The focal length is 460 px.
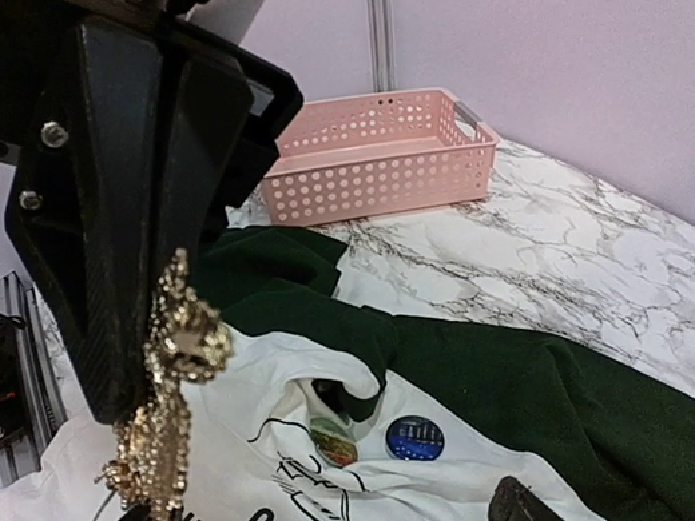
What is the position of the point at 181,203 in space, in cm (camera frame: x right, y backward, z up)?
(-3.1, -8.1, 1.1)

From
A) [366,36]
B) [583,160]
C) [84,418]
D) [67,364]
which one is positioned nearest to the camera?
[84,418]

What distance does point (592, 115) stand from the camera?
553 mm

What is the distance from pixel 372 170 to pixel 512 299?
0.673ft

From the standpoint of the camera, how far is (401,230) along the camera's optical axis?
1.713 ft

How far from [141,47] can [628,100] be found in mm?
607

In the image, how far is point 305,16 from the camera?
2.235 feet

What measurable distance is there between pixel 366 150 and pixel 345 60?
22.6 cm

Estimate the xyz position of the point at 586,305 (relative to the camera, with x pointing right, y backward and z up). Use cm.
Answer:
(23.6, -40.8, -4.3)

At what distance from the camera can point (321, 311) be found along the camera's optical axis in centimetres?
35.8

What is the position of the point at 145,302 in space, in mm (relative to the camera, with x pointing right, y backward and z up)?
(-33, -69, -7)

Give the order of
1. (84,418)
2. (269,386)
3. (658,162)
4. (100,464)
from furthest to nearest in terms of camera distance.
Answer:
(658,162) → (84,418) → (100,464) → (269,386)

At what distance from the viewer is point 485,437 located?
310mm

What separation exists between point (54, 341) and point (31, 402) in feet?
0.256

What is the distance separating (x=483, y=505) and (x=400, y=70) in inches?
29.55

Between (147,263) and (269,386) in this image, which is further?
(269,386)

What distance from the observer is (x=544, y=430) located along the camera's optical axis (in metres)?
0.290

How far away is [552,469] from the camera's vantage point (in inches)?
10.17

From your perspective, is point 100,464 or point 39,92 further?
point 100,464

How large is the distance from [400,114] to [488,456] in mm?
523

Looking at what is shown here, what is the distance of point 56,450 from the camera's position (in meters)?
0.316

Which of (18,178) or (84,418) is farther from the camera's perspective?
(84,418)

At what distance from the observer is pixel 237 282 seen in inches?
17.14
